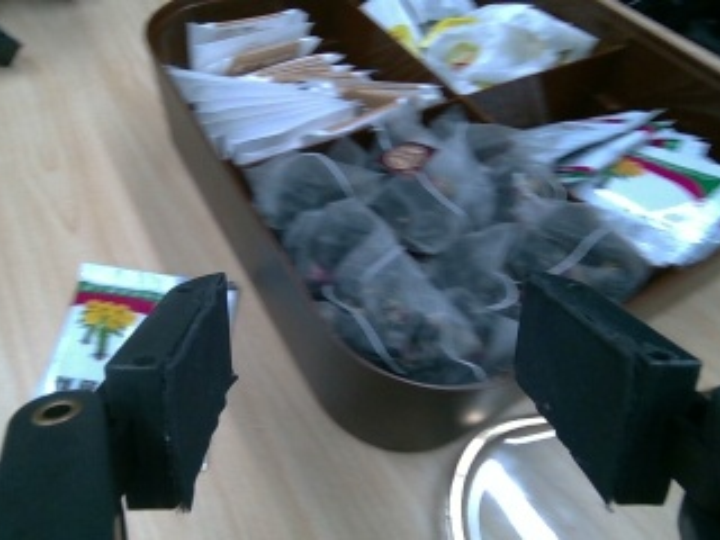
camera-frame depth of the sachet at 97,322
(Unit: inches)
8 in
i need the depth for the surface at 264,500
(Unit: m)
0.17 m
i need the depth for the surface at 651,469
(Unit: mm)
74 mm
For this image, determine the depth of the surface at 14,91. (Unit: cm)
29 cm
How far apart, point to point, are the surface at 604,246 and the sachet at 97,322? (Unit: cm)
21 cm
